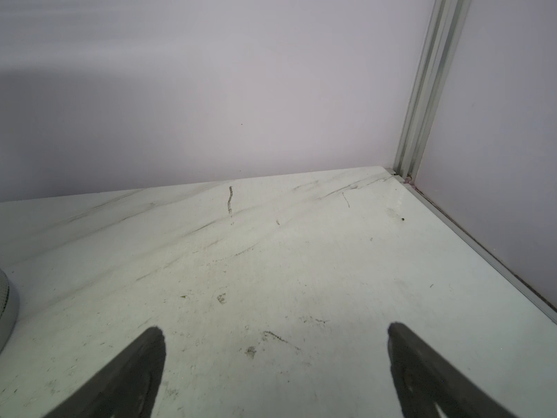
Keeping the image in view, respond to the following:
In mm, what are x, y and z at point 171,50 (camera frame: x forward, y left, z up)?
(316, 149, 204)

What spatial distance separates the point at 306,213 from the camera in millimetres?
331

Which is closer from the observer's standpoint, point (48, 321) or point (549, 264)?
point (48, 321)

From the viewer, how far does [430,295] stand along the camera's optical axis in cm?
22.9

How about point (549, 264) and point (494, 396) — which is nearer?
point (494, 396)

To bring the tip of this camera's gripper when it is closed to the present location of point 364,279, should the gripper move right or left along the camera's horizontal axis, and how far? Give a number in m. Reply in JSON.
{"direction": "right", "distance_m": 0.090}

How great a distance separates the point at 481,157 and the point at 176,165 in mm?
462

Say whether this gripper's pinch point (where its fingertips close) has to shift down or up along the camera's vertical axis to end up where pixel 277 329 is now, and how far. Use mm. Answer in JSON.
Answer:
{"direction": "down", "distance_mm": 47}

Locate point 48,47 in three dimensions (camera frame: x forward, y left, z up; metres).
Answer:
(0.295, 0.303, 0.198)

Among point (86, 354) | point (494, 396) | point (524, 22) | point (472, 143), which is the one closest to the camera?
point (494, 396)

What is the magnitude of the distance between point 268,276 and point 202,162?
0.247 meters

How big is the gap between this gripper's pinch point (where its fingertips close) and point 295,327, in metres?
0.119

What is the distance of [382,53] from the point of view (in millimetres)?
360

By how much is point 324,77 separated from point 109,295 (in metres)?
0.388

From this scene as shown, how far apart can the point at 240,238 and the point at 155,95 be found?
0.793 ft

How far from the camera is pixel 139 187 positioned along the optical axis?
411 mm

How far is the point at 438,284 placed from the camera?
23.8cm

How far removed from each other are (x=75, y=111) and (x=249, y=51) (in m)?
0.272

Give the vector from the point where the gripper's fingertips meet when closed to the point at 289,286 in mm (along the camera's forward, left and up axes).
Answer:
(142, -13, -24)

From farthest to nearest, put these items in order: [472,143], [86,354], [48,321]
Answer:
1. [472,143]
2. [48,321]
3. [86,354]

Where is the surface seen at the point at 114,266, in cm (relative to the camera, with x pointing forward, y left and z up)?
(25.9, 18.5, -6.0)

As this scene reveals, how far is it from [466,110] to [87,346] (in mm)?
511

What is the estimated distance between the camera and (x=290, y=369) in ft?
0.591

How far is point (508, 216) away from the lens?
302 mm

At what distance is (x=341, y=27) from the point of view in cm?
33.3

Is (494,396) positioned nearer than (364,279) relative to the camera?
Yes

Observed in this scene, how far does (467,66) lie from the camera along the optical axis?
33.1 cm
